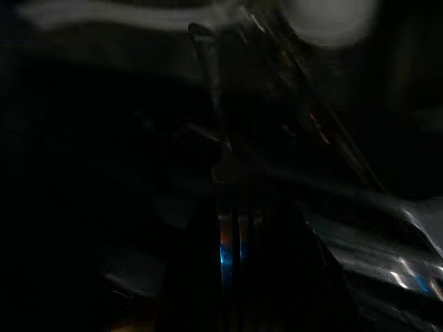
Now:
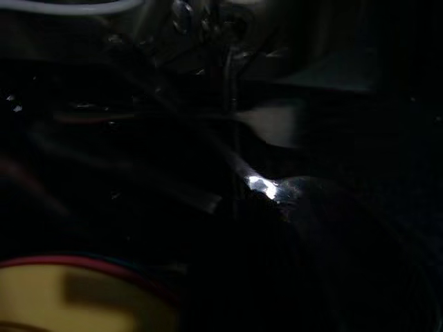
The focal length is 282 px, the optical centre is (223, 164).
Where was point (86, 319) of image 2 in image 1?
out of view
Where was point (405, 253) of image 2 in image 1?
out of view
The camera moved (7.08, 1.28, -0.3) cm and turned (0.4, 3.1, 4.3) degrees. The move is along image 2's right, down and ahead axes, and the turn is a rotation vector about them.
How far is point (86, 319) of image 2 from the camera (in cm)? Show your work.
In image 1: out of view, so can't triangulate
Depth by eye ≈ 11.3 cm
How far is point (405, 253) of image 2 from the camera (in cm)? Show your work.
In image 1: out of view, so can't triangulate
Depth by eye ≈ 15.6 cm
